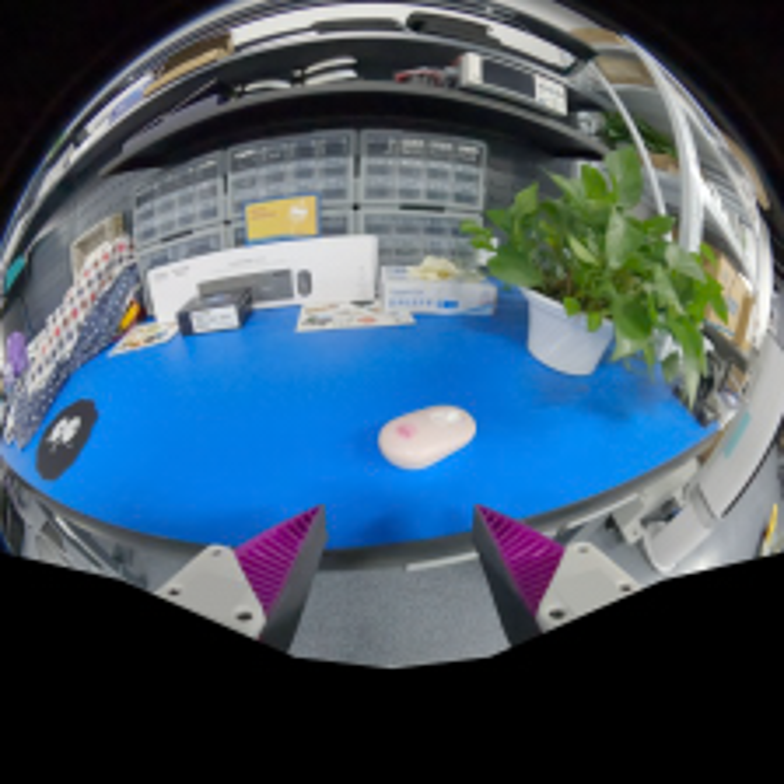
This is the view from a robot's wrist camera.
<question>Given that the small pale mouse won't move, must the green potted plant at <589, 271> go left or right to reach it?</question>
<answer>Left</answer>
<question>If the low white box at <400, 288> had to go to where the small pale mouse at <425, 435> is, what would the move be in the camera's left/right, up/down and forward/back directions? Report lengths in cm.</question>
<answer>1.4 cm to the right; 22.7 cm down; 27.4 cm back</answer>
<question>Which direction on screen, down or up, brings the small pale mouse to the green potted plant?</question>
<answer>Up</answer>
